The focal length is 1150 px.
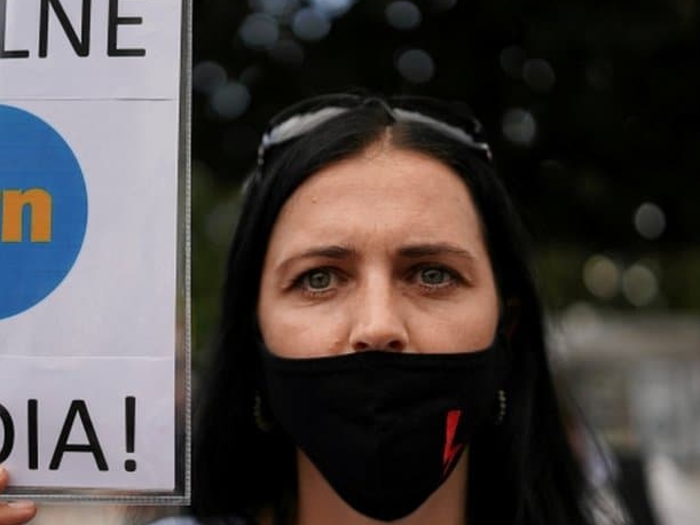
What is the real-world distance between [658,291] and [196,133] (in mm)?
35666

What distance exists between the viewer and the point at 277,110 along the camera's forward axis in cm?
392

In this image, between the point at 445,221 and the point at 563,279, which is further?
the point at 563,279

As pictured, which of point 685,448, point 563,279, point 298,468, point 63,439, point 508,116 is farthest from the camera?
point 685,448

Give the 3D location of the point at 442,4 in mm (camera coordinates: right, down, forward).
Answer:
(296, -827, 3711)

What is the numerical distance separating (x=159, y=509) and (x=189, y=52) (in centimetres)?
121

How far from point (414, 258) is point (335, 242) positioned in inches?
5.6

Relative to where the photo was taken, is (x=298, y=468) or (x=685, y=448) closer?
(x=298, y=468)

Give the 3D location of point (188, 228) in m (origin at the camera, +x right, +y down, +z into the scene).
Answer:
(-0.27, -0.06, 1.90)

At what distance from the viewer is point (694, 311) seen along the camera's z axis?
36.3 m

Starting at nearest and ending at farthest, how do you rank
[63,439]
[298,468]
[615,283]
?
[63,439], [298,468], [615,283]

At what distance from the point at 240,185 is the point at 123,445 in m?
2.44

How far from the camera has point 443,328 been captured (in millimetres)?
2035

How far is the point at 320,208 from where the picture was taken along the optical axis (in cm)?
210

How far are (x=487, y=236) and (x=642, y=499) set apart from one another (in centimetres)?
185

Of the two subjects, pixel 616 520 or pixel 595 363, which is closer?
pixel 616 520

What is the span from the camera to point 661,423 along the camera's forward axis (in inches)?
970

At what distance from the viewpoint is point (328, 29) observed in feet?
12.5

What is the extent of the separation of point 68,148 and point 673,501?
293 cm

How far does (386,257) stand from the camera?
2.02 meters

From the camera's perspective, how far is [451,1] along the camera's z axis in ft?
12.1

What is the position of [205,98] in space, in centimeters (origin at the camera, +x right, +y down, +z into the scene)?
(-49, -56, 393)

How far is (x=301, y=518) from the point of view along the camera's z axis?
2273 millimetres
